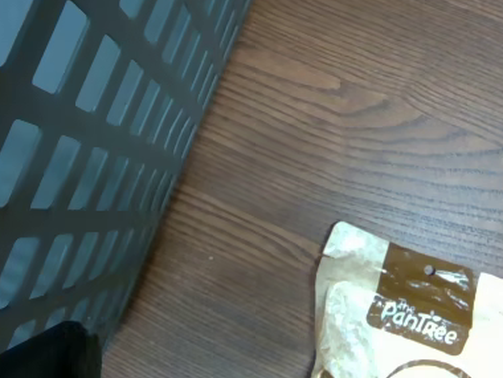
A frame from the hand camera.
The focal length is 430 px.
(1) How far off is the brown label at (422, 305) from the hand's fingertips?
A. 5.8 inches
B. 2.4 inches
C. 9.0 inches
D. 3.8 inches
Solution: C
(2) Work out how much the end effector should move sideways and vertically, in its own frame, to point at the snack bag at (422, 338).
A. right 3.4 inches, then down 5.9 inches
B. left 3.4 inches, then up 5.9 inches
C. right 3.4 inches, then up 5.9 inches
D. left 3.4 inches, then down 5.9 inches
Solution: A
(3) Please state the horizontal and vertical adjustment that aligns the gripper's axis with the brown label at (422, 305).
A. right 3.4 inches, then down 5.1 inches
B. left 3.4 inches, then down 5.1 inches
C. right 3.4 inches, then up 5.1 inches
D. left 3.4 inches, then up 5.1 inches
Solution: A
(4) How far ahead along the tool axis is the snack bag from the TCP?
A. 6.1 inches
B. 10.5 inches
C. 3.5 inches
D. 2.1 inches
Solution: A
